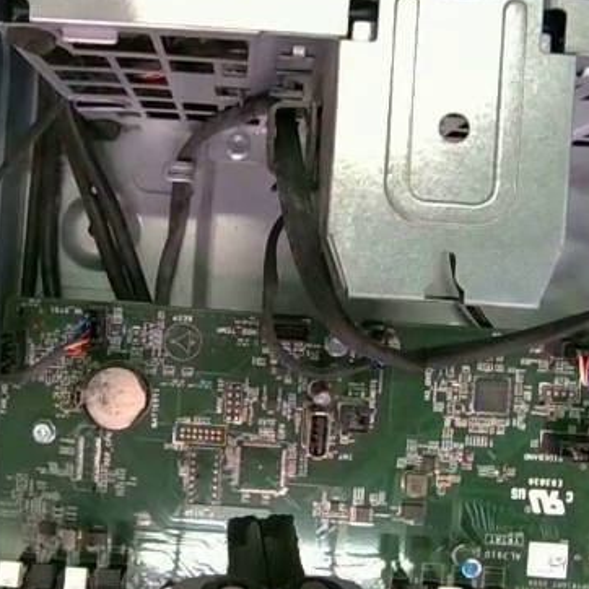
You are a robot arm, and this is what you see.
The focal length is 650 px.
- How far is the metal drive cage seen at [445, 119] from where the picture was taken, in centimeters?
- Approximately 13.1 centimeters.
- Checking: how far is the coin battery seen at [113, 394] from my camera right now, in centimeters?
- Approximately 20.8 centimeters.
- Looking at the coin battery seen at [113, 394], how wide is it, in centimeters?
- Approximately 2.1 centimeters.
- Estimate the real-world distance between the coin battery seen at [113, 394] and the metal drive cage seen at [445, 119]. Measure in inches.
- Approximately 5.2 inches.
